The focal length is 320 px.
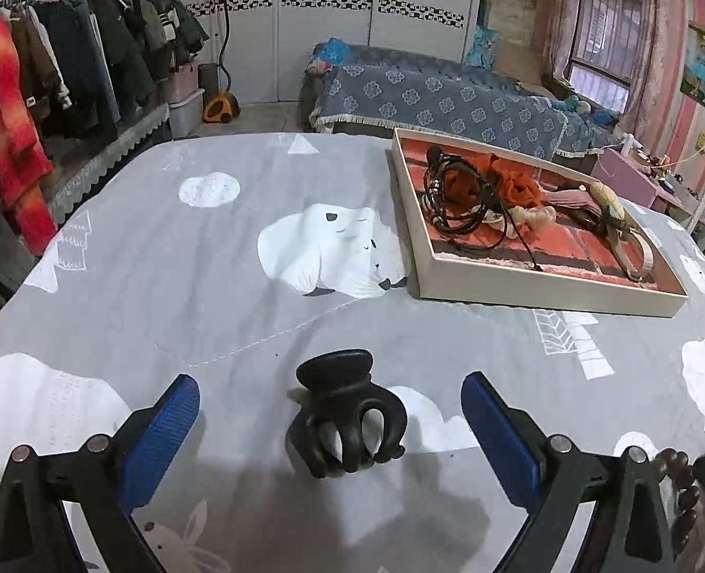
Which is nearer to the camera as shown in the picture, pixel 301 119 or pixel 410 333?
pixel 410 333

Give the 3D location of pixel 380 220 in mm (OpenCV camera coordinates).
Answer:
(23, -53, 257)

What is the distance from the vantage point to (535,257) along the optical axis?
253mm

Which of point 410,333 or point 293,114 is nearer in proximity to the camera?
point 410,333

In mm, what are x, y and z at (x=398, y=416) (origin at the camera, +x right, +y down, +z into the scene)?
(19, 51, 118)

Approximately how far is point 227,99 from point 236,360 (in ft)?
9.96

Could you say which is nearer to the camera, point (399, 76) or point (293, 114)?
point (399, 76)

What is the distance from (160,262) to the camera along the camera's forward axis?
198mm

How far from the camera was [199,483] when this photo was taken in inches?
4.43

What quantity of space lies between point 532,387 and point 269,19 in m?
3.53

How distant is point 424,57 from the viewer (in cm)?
248.3

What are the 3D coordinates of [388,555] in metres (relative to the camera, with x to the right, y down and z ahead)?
(0.018, 0.115, 0.100)

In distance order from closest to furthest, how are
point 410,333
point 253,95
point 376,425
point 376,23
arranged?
point 376,425 < point 410,333 < point 376,23 < point 253,95

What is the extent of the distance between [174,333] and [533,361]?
221mm

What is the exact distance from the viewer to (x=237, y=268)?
0.673 feet

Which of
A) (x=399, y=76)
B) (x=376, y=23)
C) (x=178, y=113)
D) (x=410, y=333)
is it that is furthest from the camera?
(x=376, y=23)

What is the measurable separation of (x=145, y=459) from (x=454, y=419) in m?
0.14

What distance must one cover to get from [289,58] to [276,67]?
16.0 cm

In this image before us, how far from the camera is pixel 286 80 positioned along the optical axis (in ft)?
9.10

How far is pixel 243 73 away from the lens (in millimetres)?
2634

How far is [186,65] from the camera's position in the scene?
187.1cm

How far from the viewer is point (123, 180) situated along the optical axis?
26.9 cm

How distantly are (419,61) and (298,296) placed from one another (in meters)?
3.22
